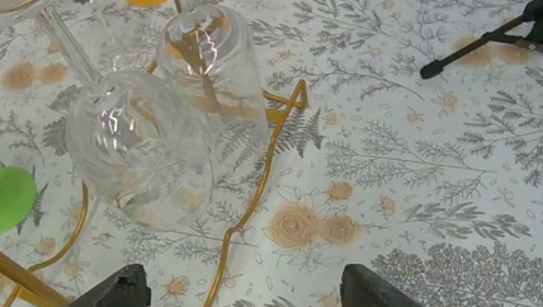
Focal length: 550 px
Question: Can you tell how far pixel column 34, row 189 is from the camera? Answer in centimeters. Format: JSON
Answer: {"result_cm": 54.3}

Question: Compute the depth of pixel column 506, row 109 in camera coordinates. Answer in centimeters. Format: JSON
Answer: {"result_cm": 54.6}

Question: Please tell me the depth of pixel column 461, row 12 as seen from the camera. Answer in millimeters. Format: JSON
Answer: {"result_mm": 614}

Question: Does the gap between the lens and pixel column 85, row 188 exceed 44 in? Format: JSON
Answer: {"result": false}

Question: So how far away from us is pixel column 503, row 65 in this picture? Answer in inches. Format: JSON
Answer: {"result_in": 22.6}

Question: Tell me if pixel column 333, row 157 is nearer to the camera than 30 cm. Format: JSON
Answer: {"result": false}

